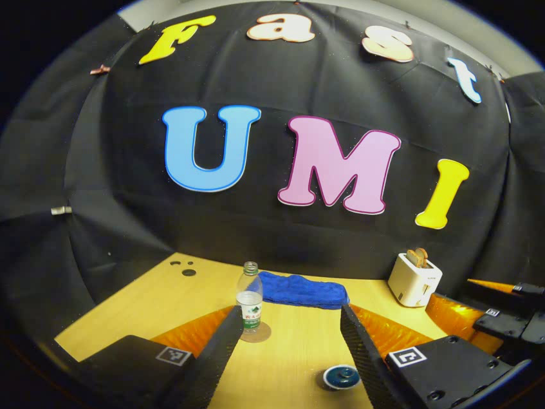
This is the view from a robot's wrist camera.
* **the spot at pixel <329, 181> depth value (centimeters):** 49
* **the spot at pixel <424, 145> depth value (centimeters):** 43
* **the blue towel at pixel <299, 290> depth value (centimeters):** 48
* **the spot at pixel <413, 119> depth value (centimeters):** 41
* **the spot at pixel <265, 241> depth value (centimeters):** 56
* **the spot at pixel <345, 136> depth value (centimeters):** 45
